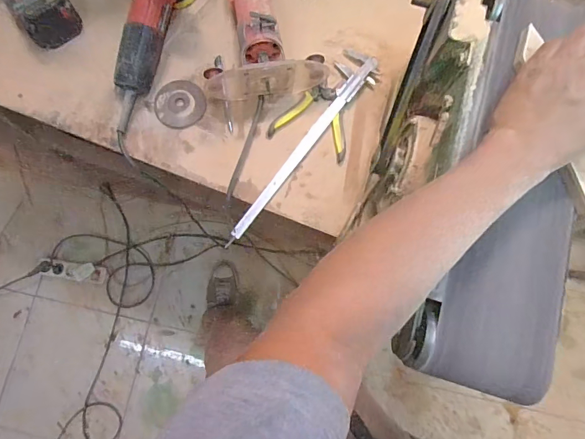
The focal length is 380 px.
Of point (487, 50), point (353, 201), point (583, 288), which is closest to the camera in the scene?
point (487, 50)

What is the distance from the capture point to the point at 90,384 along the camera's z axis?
120.3cm

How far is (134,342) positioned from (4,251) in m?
0.579

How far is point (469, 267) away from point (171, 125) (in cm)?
50.2

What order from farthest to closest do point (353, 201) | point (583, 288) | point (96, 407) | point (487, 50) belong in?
point (583, 288), point (96, 407), point (353, 201), point (487, 50)

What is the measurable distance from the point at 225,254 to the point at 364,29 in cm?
80.8

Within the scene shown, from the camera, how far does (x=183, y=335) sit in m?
1.248

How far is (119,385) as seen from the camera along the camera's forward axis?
3.995ft

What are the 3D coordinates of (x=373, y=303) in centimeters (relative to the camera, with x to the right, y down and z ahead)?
(5.2, 5.5, 26.0)

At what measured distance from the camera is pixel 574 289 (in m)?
1.373

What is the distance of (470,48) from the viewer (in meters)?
0.404

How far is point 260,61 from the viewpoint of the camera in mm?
625

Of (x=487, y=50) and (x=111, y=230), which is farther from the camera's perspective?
(x=111, y=230)

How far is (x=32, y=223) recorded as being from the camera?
129.4cm

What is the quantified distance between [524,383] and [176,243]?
111.2 cm

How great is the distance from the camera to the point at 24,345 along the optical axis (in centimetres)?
119.6

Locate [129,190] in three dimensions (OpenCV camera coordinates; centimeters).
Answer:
(-56.9, -10.2, 130.0)

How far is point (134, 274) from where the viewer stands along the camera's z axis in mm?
1259

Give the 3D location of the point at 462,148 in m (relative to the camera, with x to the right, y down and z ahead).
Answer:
(0.163, -0.069, 0.378)

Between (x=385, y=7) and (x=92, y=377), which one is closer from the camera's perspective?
(x=385, y=7)

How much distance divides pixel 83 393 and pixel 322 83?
118.1 cm

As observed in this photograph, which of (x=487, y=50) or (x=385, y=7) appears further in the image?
(x=385, y=7)

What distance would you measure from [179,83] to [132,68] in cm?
7.8
